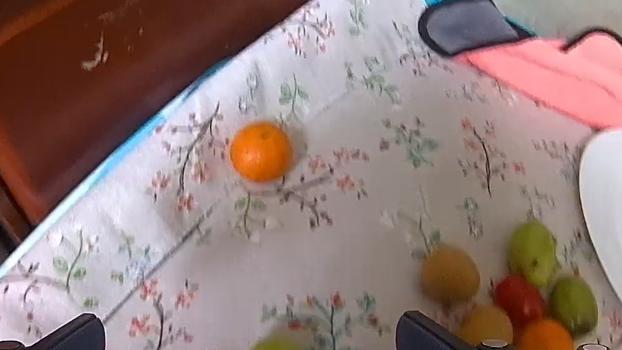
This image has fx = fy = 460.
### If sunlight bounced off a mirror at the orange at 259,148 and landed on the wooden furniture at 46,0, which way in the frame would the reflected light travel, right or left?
left

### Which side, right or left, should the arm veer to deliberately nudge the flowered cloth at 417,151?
right

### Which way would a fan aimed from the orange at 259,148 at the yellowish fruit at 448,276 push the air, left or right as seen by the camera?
right

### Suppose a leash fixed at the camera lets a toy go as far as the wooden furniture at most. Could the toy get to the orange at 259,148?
no

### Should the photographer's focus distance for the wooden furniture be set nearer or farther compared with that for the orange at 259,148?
nearer

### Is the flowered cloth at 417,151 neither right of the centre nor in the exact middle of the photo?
no

